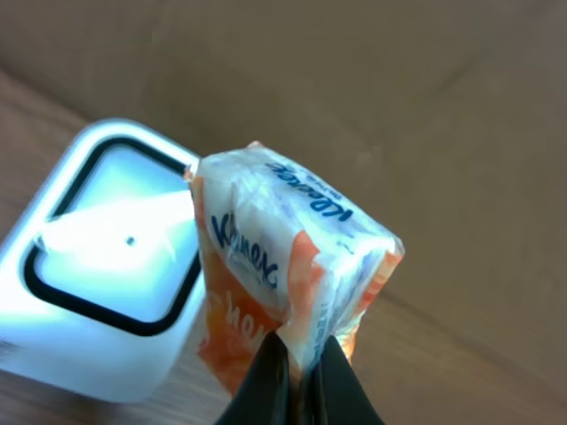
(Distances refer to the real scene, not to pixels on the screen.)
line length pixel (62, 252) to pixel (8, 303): 2.9 cm
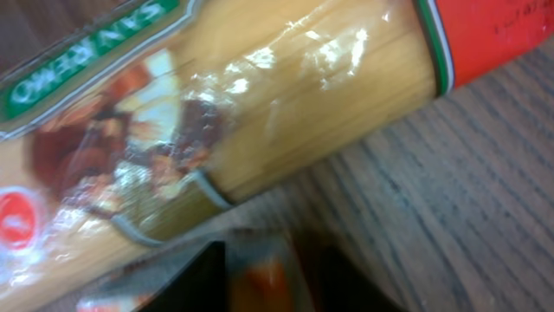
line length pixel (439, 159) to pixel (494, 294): 4.9 cm
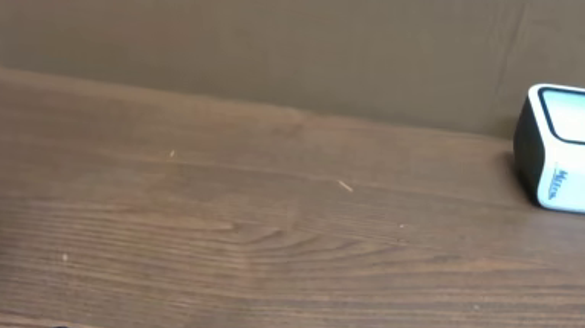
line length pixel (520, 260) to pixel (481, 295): 6.5 cm
